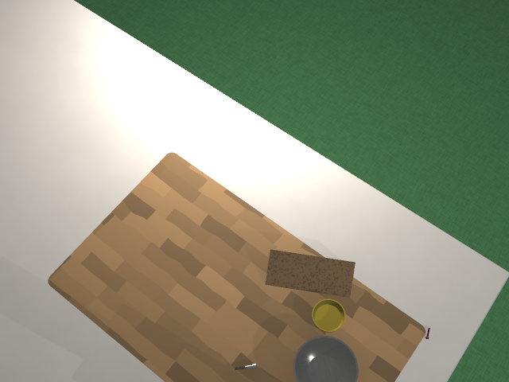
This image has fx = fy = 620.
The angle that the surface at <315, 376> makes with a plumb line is 90 degrees.
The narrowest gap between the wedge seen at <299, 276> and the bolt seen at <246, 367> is 5.3 inches.
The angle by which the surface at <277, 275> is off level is 33 degrees.
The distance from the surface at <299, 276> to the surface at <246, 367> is 7.0 inches.
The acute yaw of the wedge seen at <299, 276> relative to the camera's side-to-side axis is 9 degrees.
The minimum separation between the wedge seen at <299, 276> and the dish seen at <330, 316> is 0.6 inches.
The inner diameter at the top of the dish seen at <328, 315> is 2.1 inches.
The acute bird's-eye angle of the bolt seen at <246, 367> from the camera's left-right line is 7 degrees.
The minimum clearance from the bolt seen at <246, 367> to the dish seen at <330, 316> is 4.6 inches.
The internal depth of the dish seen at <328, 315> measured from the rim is 0.6 inches.
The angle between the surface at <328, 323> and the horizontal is 0 degrees.
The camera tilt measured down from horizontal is 63 degrees.
